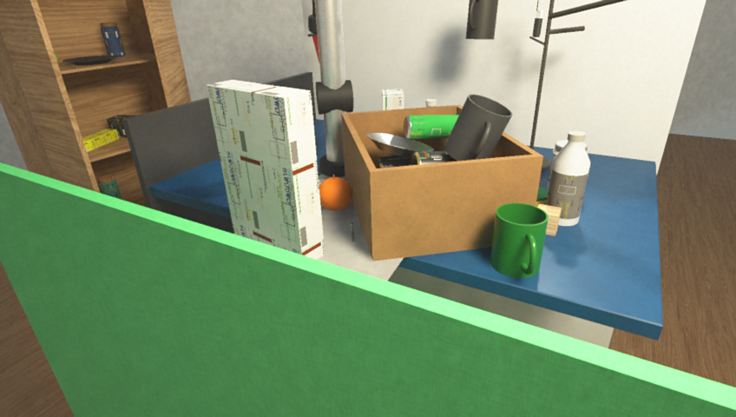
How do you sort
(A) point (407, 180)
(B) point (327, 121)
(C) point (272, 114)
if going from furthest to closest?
(B) point (327, 121) > (A) point (407, 180) > (C) point (272, 114)

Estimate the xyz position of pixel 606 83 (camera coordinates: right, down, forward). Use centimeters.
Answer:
(63.4, -33.2, 115.9)

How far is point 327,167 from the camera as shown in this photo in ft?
3.711

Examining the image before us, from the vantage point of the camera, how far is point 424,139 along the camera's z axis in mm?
1108

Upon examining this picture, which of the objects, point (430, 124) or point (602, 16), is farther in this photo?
point (602, 16)

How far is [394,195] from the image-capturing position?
726 millimetres

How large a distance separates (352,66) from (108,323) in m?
1.114

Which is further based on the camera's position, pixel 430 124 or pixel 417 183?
pixel 430 124

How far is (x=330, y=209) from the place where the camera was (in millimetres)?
950

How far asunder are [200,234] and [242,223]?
13.96 inches

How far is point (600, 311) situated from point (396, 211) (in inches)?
13.56

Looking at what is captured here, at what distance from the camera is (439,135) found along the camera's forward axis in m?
1.007

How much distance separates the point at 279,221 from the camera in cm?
75.8

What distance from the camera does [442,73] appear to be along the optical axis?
4.493 ft

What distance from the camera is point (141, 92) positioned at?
186.5 centimetres

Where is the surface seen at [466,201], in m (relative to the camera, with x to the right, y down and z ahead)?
(0.171, -0.011, 0.755)

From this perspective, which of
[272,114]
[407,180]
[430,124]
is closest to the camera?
[272,114]

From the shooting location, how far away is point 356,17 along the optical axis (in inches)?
56.66

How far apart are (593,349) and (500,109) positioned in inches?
23.97

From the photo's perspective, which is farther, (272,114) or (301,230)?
(301,230)

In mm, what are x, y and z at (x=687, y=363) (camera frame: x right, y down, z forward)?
(1291, 625, 1757)

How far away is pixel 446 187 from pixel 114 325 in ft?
1.961

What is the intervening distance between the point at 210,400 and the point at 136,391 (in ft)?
0.784
